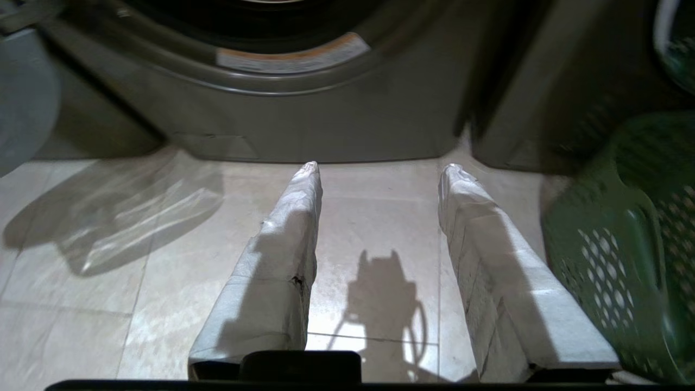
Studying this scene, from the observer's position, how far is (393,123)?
68.1 cm

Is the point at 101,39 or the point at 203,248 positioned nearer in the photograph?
the point at 101,39

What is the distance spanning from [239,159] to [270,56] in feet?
1.158

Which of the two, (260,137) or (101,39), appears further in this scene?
(260,137)

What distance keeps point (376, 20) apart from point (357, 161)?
1.256 ft

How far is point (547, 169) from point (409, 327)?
17.91 inches

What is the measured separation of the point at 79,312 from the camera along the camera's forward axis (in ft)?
2.681

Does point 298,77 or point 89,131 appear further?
point 89,131

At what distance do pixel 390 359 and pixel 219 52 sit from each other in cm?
64.3

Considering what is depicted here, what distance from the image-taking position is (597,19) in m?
0.405

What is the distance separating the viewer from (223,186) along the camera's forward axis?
867mm

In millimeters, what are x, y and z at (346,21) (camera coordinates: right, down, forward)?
(1, -256, 512)

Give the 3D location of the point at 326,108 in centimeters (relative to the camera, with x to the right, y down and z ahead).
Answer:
(-3.5, -16.1, 63.5)

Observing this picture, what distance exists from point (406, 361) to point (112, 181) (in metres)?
0.829

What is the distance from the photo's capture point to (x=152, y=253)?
83.5 cm

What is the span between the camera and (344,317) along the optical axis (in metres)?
0.747

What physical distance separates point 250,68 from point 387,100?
23.2 cm

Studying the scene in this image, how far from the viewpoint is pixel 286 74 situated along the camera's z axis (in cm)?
57.6

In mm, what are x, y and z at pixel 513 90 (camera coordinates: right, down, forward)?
(273, -177, 576)

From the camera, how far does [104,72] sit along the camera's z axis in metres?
0.578

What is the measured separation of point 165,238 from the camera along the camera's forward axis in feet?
2.766
